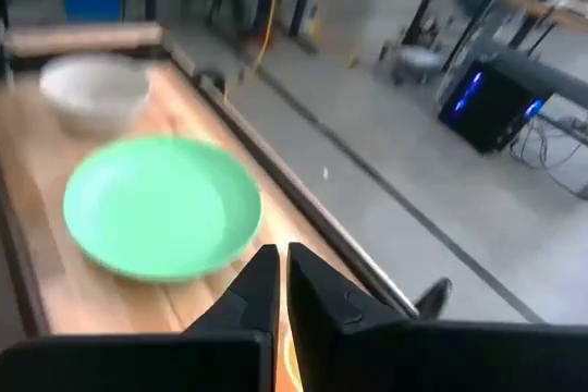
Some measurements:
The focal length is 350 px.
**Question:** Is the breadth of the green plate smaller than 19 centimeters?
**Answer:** No

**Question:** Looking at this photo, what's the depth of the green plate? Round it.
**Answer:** 50 centimeters

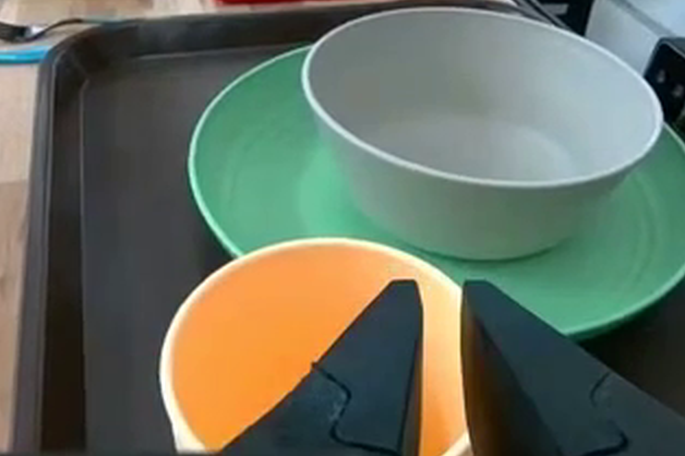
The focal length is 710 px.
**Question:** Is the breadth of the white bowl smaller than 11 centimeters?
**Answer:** No

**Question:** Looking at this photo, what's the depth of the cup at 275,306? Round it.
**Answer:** 22 centimeters

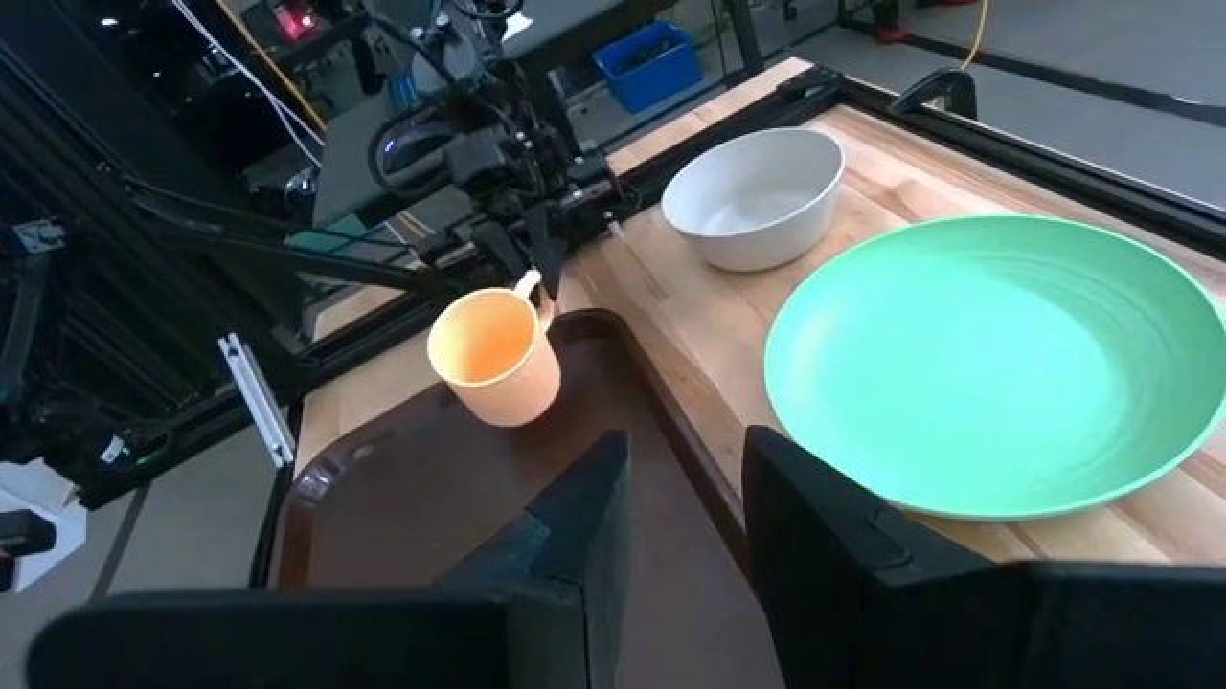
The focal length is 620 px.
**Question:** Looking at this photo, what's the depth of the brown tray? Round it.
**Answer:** 54 centimeters

